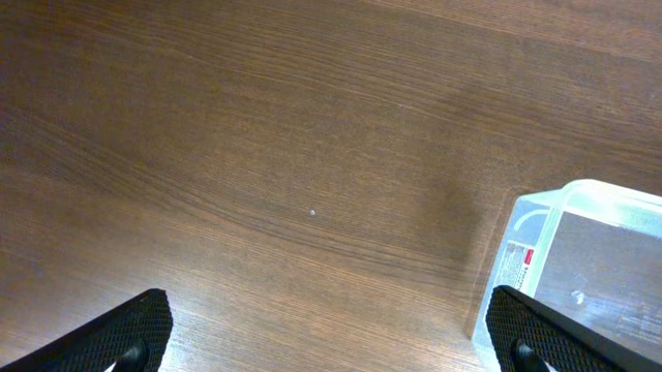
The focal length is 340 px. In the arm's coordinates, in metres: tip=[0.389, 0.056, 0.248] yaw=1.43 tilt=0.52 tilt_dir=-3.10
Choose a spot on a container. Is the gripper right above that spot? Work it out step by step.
Container: at (577, 257)
Spot straight below the gripper: (356, 232)
Offset right in the image ≈ 0.219 m
Offset up in the image ≈ -0.020 m
Image right, in the arm's axes = (cos(yaw), sin(yaw)) = (cos(1.43), sin(1.43)) = (0.140, 0.990)
Image up, in the arm's axes = (-sin(yaw), cos(yaw)) = (-0.990, 0.140)
Move = offset right * image right + offset up * image up = 0.219 * (0.140, 0.990) + (-0.020) * (-0.990, 0.140) = (0.050, 0.214) m
Goal = tip + move = (0.389, 0.056) + (0.050, 0.214) = (0.439, 0.270) m
Distance to move = sqrt(0.050^2 + 0.214^2) = 0.220 m
Lined up (within 0.02 m)? 0.220 >= 0.02, so no
